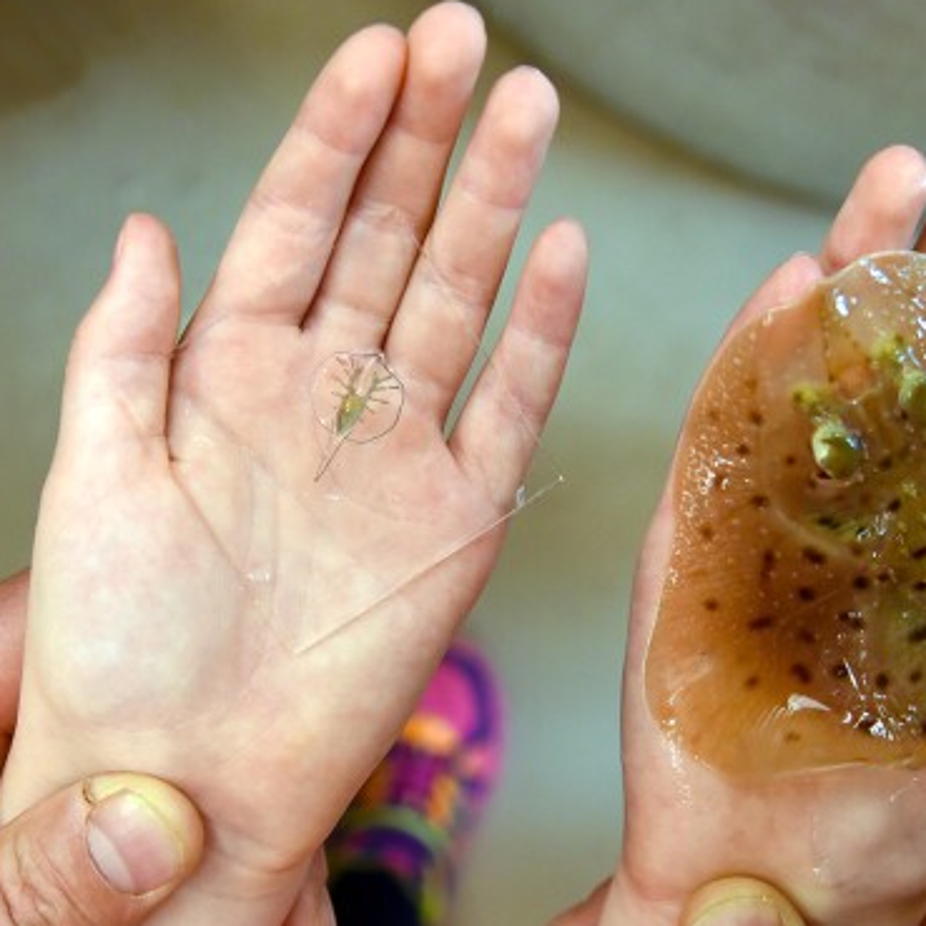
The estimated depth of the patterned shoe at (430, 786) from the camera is 72.1cm.
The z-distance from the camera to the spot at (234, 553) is 41.6cm.
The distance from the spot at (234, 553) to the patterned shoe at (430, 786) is 32.2cm.
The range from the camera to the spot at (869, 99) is 64.1cm.
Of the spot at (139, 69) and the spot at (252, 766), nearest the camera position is the spot at (252, 766).
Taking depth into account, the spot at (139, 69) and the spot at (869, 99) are 25.6cm apart.
